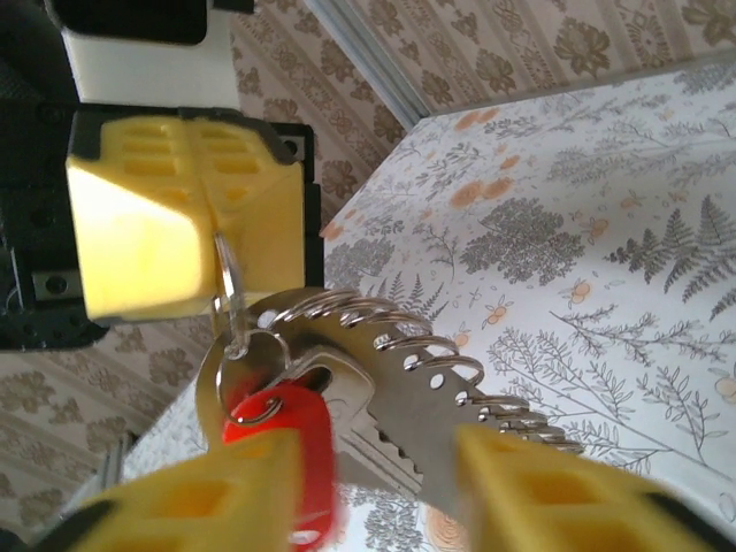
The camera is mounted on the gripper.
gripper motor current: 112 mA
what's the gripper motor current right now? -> 112 mA
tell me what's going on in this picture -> a yellow and black gripper is at the upper left by a ring with some metal items and a red tag hanging from it, above a plant-print surface, with blurry yellow fingers in the foreground.
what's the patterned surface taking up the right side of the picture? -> it's a white surface printed with grey plants and ferns and some orange details.
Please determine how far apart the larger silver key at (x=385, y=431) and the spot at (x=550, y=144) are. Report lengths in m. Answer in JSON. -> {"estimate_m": 0.411}
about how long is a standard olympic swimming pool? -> 50 metres
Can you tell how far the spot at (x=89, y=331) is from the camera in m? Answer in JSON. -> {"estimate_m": 0.231}
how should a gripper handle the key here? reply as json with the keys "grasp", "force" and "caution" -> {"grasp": "pinch the flat faces of the key's head", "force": "firm but moderate", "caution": "avoid snagging the rings attached nearby"}
